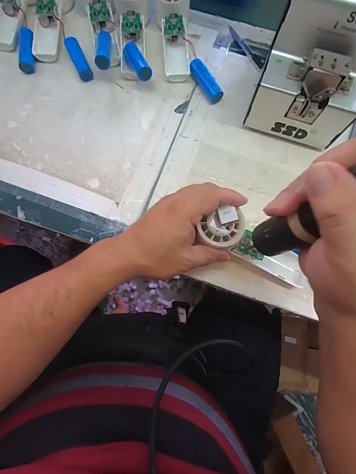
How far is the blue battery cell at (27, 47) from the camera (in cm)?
39.4
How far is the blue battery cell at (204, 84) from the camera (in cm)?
38.5
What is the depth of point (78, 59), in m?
0.38
